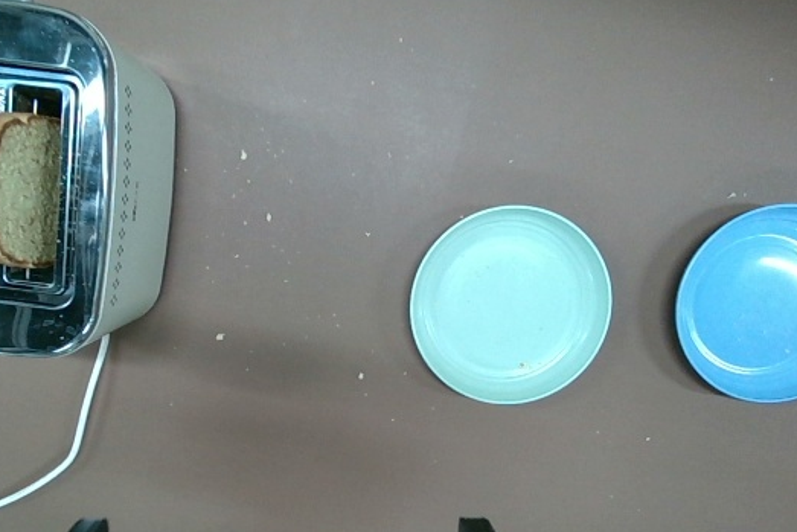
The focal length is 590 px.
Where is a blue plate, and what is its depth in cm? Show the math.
Position in the image: (742, 284)
Edges: (741, 215), (741, 398)
Span in pixels = 398 - 215 = 183 px
Real span: about 18.4 cm
Distance from the camera = focal length * real span / span in pixels = 590 * 18.4 / 183 = 59.3 cm
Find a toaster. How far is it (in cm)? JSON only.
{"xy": [25, 55], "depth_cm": 39.6}
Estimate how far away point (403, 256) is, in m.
0.593
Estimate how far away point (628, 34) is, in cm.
55.5
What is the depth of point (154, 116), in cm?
49.7
